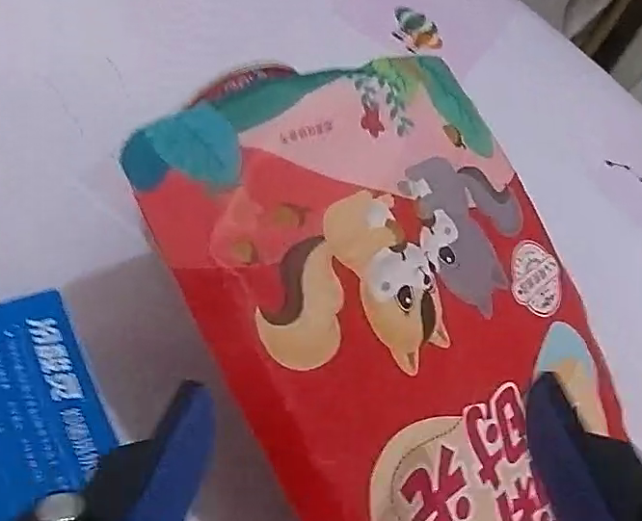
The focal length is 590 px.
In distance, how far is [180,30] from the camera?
285 mm

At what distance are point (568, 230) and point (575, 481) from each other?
0.237 metres

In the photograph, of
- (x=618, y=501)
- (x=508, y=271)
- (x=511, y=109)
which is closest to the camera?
(x=618, y=501)

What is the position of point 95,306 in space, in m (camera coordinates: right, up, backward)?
(-0.077, -0.016, -0.192)

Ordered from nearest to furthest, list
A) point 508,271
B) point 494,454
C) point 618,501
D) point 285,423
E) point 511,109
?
point 618,501, point 285,423, point 494,454, point 508,271, point 511,109

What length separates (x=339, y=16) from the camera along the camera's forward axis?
340 millimetres

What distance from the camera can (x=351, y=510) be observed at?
13.4 cm

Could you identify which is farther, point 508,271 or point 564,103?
point 564,103

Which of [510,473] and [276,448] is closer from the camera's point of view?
[276,448]

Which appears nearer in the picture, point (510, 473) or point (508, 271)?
point (510, 473)

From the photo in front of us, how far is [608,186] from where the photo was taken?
13.29 inches

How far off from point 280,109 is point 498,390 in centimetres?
10.1

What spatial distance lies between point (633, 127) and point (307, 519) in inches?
15.42

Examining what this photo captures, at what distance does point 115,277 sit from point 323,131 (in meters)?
0.093

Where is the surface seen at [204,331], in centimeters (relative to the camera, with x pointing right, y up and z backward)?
(-2.7, -1.7, -13.6)

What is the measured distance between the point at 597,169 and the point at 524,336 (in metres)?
0.216

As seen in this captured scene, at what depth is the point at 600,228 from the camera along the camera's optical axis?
30.9cm

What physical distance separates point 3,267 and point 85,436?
85 mm

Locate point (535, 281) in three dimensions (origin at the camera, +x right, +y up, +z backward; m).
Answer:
(0.071, -0.007, -0.187)

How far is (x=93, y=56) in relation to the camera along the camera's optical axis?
0.255 metres

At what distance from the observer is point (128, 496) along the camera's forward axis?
81 millimetres

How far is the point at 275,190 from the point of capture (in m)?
0.147

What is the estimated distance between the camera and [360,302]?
149 millimetres
